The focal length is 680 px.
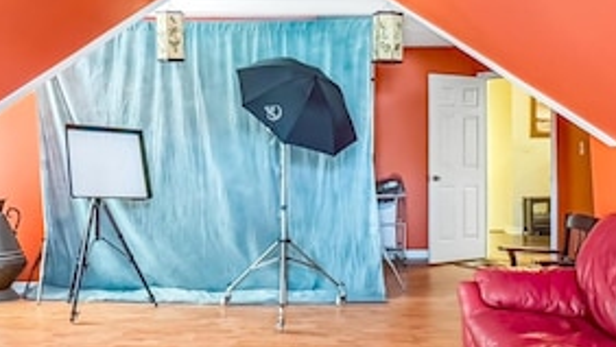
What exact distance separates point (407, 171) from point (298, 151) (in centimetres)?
220

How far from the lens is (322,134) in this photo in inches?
208

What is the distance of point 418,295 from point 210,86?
2549mm

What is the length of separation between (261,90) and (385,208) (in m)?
2.52

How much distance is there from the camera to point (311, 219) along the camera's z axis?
19.1 feet

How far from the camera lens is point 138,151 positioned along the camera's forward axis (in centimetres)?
576

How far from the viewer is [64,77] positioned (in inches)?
231

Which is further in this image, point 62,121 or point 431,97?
point 431,97

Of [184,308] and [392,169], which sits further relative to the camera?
[392,169]

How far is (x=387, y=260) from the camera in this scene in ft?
23.0

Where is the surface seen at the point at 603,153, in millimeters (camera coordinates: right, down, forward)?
(1879, -132, 4384)

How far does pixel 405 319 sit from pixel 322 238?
101 cm

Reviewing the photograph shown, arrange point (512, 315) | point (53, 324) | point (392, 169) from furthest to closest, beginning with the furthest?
point (392, 169) > point (53, 324) > point (512, 315)

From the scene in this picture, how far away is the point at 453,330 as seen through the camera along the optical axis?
491cm

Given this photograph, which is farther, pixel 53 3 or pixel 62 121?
pixel 62 121

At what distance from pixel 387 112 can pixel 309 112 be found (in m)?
2.55

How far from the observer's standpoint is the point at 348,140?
5489 mm

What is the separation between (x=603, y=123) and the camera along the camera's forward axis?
13.0ft

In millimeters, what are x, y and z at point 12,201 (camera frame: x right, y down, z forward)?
(-2703, 251, 6240)

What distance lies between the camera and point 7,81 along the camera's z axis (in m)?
3.79

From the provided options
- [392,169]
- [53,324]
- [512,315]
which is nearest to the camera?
[512,315]

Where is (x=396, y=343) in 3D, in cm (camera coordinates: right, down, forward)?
(58, 111, 458)

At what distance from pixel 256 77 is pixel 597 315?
3.02 metres
